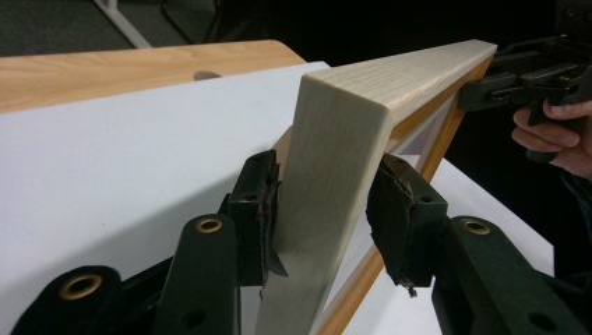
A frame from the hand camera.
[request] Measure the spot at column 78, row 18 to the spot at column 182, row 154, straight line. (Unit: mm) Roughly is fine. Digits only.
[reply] 1567
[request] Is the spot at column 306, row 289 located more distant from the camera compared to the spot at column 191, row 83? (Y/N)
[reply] N
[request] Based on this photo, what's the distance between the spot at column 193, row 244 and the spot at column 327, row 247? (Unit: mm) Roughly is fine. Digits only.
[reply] 37
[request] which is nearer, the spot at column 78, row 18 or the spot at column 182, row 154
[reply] spot at column 182, row 154
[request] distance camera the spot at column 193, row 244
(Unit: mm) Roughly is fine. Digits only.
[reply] 64
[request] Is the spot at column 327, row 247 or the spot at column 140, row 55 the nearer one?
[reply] spot at column 327, row 247
